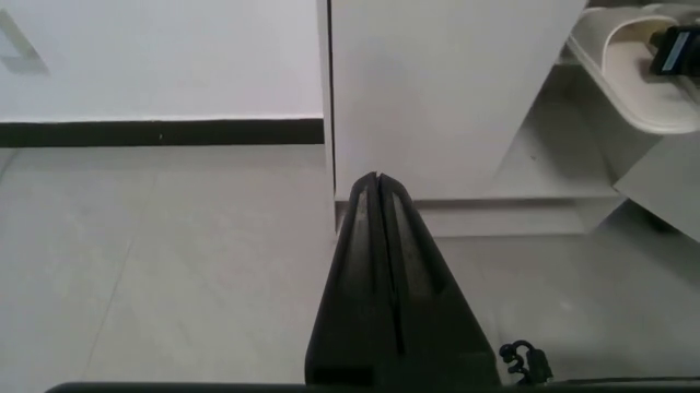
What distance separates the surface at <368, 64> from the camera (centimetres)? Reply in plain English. From the viewpoint of this photo, the surface at <368, 64> is 41.0 centimetres away.
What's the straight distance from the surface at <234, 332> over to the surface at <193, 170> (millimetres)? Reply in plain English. A string stretched from the surface at <234, 332> to the surface at <193, 170> would measure 395 millimetres.
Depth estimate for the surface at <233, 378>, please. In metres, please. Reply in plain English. Along the camera's viewing axis, the surface at <233, 378> is 0.553 metres out.
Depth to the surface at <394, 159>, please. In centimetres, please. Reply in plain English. Seen from the camera, the surface at <394, 159> lies at a depth of 53.7 centimetres.
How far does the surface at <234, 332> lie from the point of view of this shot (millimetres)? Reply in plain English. The distance between the lens and the surface at <234, 332> is 619 millimetres.
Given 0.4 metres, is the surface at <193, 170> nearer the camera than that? No
